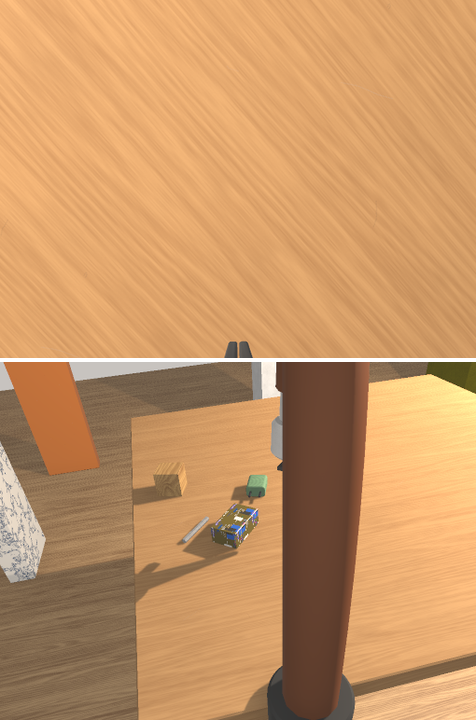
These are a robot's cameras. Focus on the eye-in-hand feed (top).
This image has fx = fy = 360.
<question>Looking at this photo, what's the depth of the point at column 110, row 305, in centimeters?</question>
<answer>19.6 cm.</answer>
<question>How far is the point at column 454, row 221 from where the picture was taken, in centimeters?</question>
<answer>19.9 cm.</answer>
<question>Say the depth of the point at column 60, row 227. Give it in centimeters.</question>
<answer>19.2 cm.</answer>
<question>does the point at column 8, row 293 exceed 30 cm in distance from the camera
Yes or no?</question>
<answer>No.</answer>
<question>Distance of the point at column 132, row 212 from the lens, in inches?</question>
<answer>7.6 in.</answer>
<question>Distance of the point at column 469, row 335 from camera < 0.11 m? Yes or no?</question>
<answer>No.</answer>
